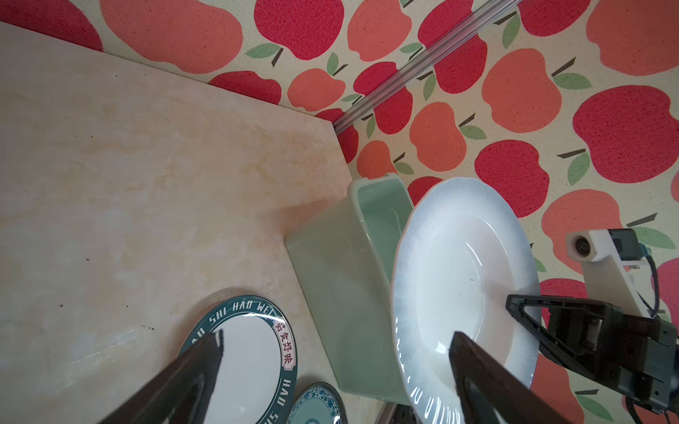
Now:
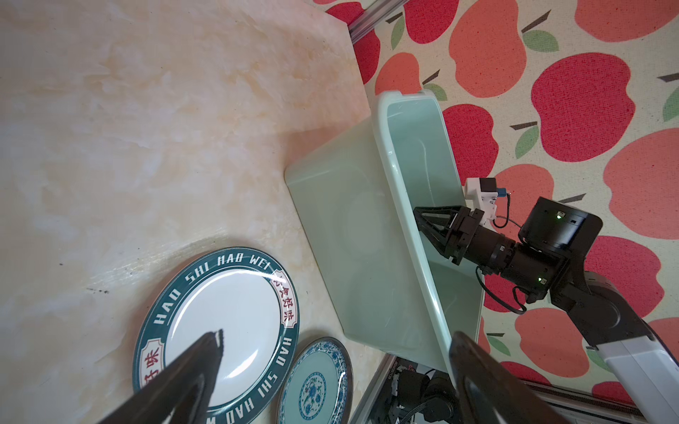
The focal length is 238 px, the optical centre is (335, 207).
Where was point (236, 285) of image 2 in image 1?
[246, 327]
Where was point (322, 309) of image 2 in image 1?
[318, 357]
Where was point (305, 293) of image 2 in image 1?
[302, 340]
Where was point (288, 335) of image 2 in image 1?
[287, 377]
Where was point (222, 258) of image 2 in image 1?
[236, 304]
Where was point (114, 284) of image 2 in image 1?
[159, 323]
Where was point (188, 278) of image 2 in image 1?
[211, 319]
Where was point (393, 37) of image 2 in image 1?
[367, 130]
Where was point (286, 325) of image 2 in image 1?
[286, 368]
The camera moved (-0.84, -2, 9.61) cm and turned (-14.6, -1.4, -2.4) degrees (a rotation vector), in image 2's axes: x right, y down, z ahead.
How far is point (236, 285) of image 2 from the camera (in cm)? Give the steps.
In image 1: (246, 327)
Lens distortion: small, but non-square pixels can throw off triangulation
Depth by eye: about 29.0 cm
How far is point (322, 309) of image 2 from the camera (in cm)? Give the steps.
In image 1: (318, 357)
Lens distortion: small, but non-square pixels can throw off triangulation
Depth by eye: about 39.1 cm
